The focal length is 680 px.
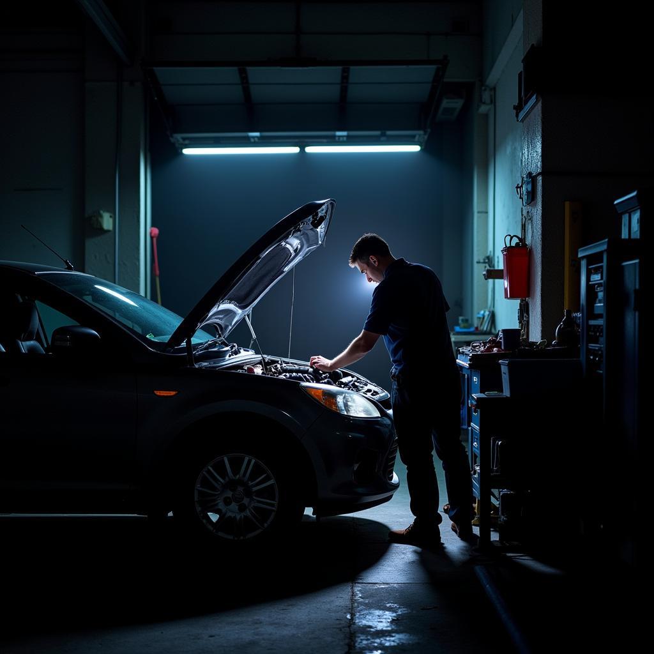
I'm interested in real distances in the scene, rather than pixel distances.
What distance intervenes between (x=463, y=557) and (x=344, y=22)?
764 centimetres

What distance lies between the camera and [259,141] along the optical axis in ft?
31.3

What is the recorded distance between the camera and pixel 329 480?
3465 millimetres

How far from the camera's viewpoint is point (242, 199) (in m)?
9.90

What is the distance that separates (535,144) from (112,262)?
5.61 meters

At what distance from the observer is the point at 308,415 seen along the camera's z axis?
11.5 ft

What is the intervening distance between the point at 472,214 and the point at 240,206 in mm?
3307

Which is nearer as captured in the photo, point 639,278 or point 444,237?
point 639,278

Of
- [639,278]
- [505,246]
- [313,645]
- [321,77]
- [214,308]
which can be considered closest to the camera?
[313,645]

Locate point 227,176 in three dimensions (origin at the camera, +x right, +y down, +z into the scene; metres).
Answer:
(-1.45, -2.18, 9.91)

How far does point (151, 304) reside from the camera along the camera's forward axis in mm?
4434

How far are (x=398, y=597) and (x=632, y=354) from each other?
1.52 meters

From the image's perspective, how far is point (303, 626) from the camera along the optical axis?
2.72m

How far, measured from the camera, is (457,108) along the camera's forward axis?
364 inches

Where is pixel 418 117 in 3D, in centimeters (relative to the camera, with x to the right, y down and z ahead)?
(125, -287, 934)

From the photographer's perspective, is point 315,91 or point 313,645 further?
point 315,91

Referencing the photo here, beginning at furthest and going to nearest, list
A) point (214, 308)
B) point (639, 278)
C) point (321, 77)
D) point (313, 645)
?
point (321, 77) > point (214, 308) > point (639, 278) > point (313, 645)

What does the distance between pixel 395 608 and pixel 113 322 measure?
199cm

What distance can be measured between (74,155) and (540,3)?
20.8 feet

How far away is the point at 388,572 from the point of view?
11.1ft

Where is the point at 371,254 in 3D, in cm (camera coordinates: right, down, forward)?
(27, -44, 411)

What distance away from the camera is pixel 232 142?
9547 mm
